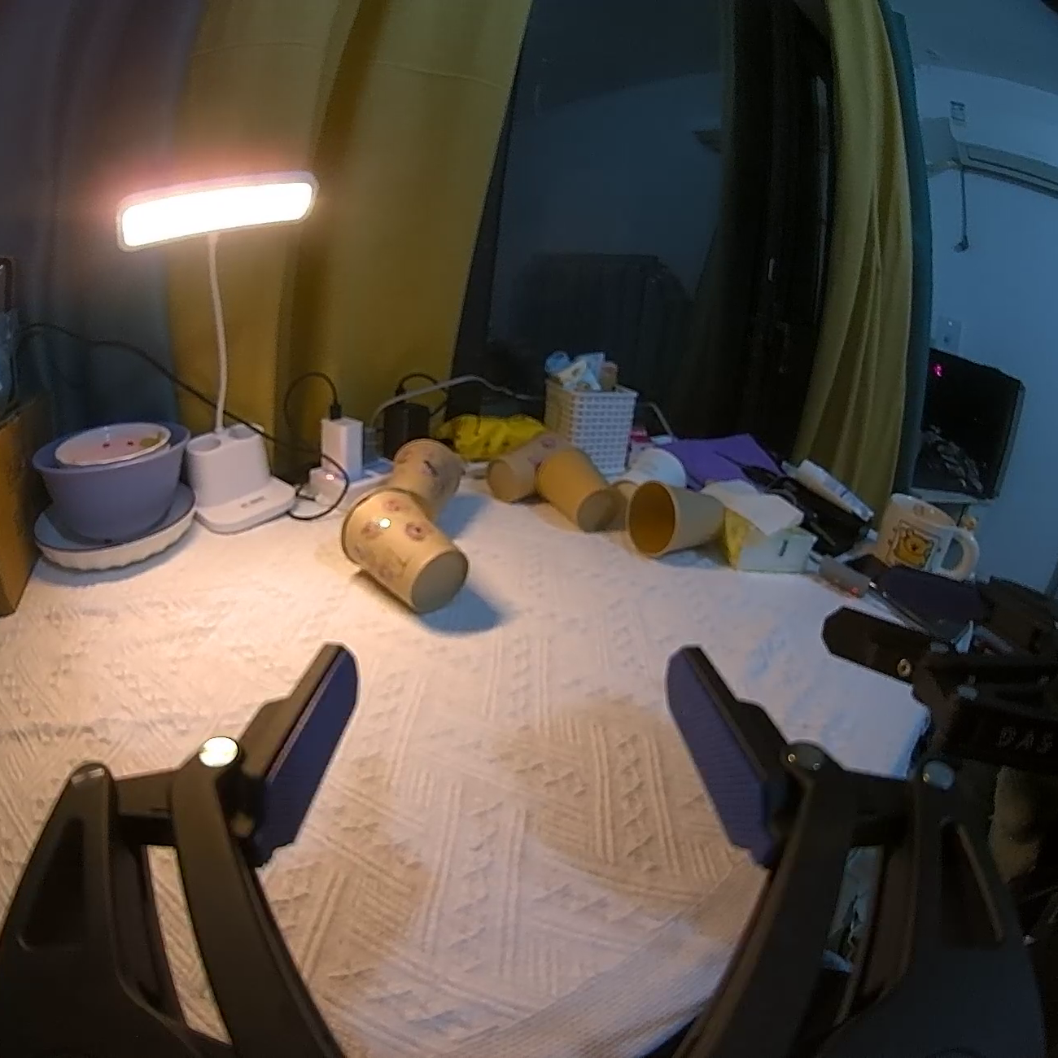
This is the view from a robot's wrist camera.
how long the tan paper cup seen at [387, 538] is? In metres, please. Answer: Approx. 0.10m
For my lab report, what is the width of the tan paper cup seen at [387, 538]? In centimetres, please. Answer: Approx. 6cm
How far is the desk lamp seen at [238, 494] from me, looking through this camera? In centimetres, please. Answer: Approx. 46cm
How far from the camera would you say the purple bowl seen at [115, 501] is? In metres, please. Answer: Approx. 0.32m
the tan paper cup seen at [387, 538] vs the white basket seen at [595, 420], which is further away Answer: The white basket
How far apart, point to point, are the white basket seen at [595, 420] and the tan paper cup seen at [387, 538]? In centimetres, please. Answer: Approx. 38cm
